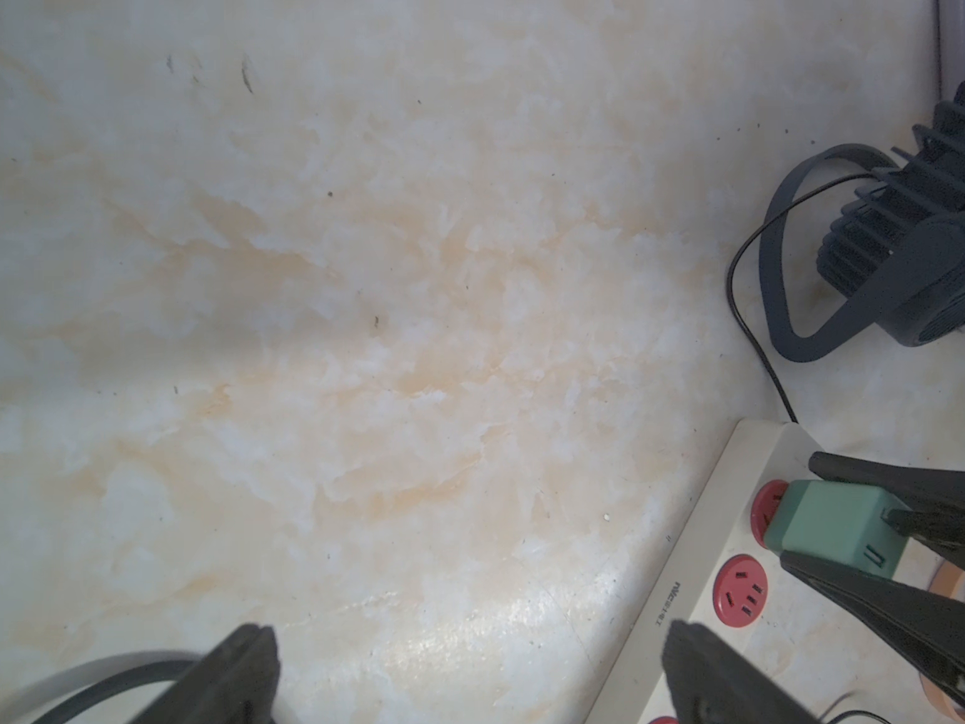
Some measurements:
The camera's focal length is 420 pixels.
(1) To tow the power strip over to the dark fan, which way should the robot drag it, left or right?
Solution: right
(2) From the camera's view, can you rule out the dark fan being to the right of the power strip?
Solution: no
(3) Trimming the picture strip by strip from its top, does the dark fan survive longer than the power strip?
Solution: no
